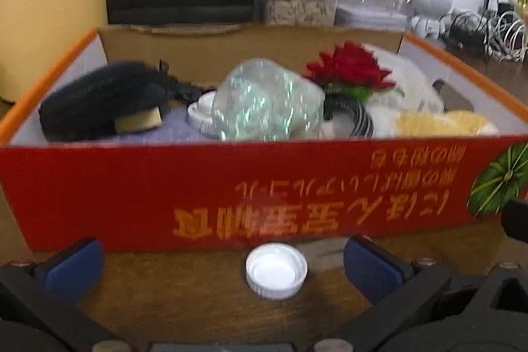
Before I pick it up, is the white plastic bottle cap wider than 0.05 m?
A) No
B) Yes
A)
